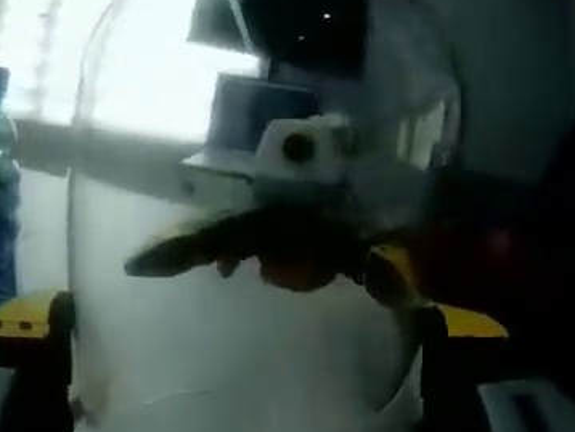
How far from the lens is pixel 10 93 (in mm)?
1302

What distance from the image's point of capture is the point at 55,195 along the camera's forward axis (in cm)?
73.4

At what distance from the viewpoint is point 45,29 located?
1.253 metres

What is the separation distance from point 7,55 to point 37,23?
0.927ft

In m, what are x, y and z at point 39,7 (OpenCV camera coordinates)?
(-1.362, -1.102, 1.235)

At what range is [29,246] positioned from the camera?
0.410 meters

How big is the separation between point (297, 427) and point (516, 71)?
1.431 metres

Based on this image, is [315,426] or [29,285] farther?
[29,285]

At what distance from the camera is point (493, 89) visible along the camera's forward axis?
42.80 inches

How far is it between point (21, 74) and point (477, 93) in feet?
7.179

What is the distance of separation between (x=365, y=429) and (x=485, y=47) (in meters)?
1.376

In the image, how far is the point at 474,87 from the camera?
3.608 feet

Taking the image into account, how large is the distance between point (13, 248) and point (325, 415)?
0.252m

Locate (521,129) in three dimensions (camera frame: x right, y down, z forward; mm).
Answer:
(940, -292, 1090)

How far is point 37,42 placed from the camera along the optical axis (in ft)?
4.150

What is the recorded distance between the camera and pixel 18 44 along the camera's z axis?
1.269 m

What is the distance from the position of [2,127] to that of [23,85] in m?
1.782

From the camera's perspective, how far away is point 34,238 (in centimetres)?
44.6

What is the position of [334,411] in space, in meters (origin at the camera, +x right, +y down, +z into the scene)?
(0.041, 0.159, 0.241)
